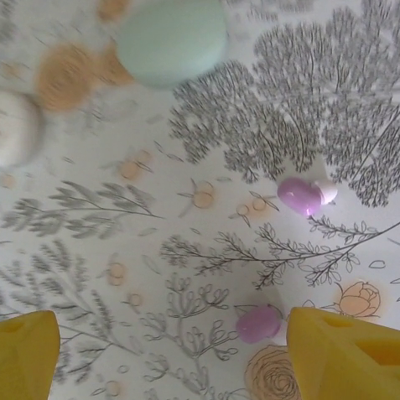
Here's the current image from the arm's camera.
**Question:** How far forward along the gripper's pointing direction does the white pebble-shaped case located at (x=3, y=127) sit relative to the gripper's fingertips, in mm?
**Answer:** 130 millimetres

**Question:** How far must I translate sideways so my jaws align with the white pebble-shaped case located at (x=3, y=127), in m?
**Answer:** left 0.101 metres

